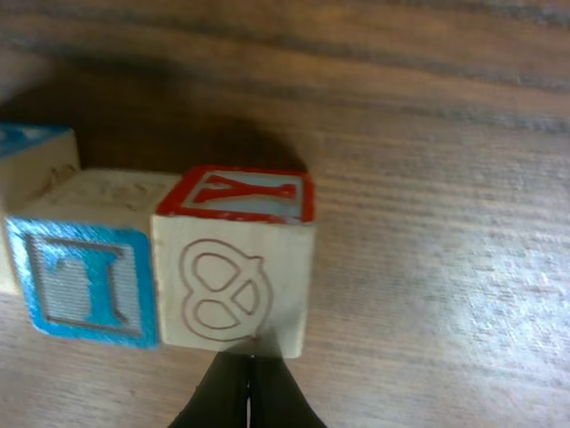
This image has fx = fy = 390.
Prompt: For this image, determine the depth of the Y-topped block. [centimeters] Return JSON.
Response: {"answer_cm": 7.0}

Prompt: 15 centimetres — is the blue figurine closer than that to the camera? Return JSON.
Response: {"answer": null}

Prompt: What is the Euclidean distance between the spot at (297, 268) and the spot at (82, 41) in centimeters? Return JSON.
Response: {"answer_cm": 7.1}

